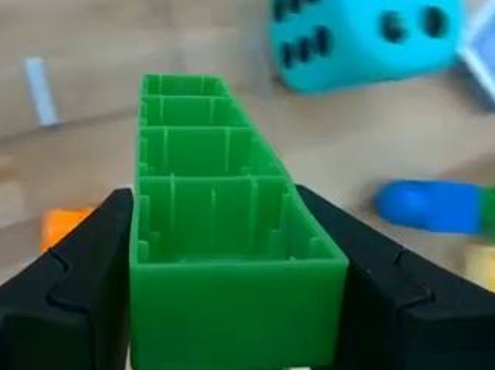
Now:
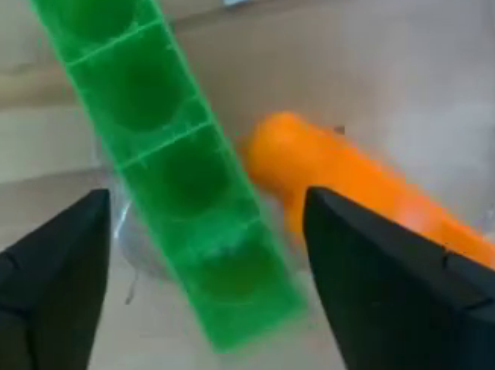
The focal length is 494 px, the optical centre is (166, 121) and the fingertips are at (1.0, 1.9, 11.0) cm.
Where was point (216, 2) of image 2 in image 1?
[35, 124]
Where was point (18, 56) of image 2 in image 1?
out of view
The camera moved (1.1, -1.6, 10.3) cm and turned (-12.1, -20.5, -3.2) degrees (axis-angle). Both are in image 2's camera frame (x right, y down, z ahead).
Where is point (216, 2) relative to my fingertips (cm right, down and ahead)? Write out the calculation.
Match in image 1: (35, 124)
Lens distortion: small, but the shift is too small to rely on once the turn is undone
Estimated depth ≈ 17.6 cm
Right of the camera = (x - centre x) * depth / focal length = (216 - 166) * 17.6 / 494 = 1.8 cm
Down from the camera = (y - centre y) * depth / focal length = (2 - 121) * 17.6 / 494 = -4.2 cm
From the fingertips = (right, down, depth) - fingertips = (1.8, -4.2, 17.6) - (1.0, 1.9, 11.0) = (0.8, -6.1, 6.6) cm
Would closing now pinch that exact spot? no
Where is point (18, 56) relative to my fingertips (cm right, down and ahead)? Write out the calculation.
Match in image 1: out of view, so can't triangulate
Estimated depth ≈ 18.7 cm
Right of the camera = (x - centre x) * depth / focal length = (18 - 166) * 18.7 / 494 = -5.6 cm
Down from the camera = (y - centre y) * depth / focal length = (56 - 121) * 18.7 / 494 = -2.5 cm
From the fingertips = (right, down, depth) - fingertips = (-5.6, -2.5, 18.7) - (1.0, 1.9, 11.0) = (-6.6, -4.4, 7.7) cm
Would closing now pinch that exact spot? no
